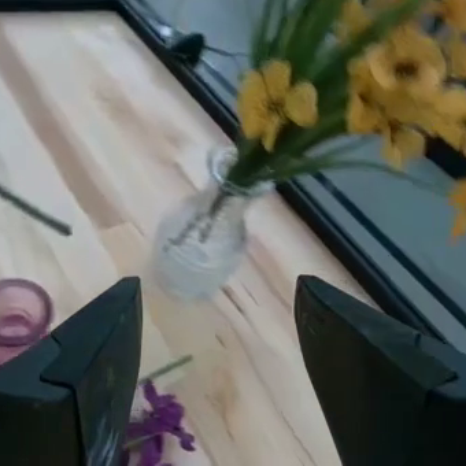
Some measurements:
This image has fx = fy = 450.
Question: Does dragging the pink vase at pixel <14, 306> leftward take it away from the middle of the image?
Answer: yes

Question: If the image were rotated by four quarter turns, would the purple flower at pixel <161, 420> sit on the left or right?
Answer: left

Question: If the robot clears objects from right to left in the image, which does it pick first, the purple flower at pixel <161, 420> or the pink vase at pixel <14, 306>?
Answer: the purple flower

